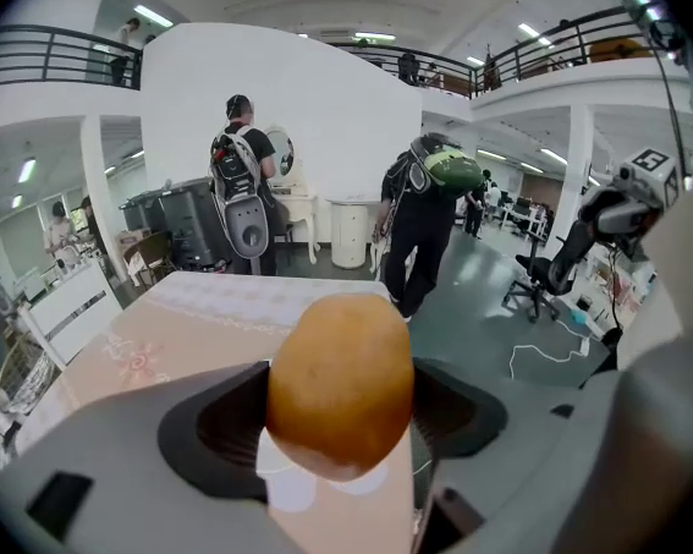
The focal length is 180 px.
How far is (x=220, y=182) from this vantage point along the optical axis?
1.068 metres

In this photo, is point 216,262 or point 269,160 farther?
point 216,262

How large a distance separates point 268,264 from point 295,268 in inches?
18.60

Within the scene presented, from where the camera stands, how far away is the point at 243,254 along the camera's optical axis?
4.327 ft

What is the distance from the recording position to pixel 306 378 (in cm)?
6.1

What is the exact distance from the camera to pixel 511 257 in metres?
2.519

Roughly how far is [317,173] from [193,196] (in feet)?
4.627

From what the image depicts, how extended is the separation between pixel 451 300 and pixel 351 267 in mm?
1115

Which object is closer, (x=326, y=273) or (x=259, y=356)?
(x=259, y=356)

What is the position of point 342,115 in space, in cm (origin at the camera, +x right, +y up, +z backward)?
(-3.2, 187.3, -172.6)

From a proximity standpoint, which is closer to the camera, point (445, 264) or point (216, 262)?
point (216, 262)

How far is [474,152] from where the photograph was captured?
13.192 ft

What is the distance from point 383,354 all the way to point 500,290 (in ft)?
7.952

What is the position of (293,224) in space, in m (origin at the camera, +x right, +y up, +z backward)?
(-0.680, 0.682, -2.282)

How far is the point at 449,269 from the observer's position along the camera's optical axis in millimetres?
2137

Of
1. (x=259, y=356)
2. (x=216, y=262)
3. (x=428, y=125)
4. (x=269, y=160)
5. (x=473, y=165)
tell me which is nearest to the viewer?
(x=259, y=356)

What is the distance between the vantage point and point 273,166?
1185 mm

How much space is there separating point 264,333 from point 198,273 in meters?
0.376

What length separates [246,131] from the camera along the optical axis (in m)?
0.949

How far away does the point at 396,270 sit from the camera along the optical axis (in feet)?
4.087

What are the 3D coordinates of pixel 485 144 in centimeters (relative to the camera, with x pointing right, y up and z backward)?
(419.8, 391.9, -403.6)

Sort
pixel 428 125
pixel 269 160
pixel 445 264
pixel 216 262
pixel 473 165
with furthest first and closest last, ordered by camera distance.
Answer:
pixel 428 125 > pixel 445 264 > pixel 216 262 > pixel 269 160 > pixel 473 165

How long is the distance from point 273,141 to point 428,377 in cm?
257.2
